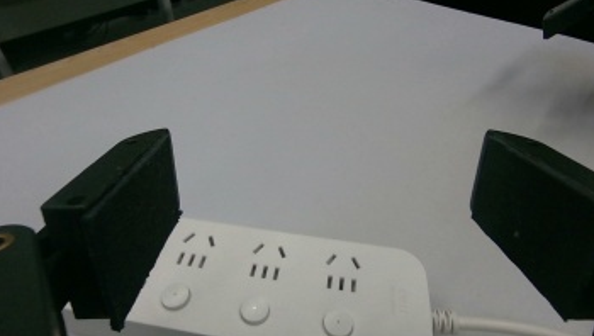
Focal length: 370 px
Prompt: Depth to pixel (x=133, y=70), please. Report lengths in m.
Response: 0.427 m.

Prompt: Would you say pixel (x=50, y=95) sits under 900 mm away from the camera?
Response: Yes.

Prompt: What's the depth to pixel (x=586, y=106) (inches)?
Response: 15.1 in.

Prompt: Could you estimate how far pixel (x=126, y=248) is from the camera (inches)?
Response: 3.0 in.

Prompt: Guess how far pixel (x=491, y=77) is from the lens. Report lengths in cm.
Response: 42.8 cm.

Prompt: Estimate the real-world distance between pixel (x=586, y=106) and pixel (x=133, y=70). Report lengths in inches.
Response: 19.7 in.

